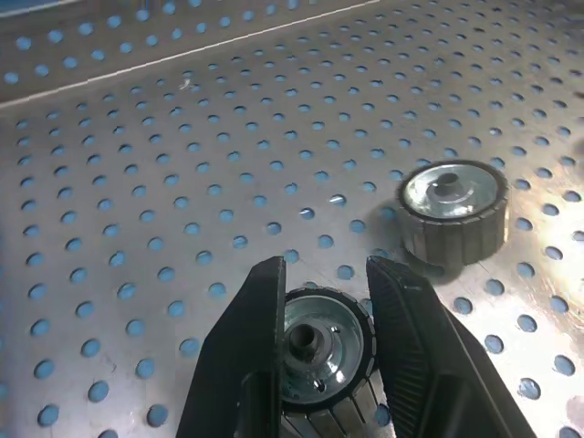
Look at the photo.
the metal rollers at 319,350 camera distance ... 9 cm
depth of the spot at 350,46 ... 23 cm
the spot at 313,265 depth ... 15 cm
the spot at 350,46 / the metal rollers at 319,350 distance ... 21 cm
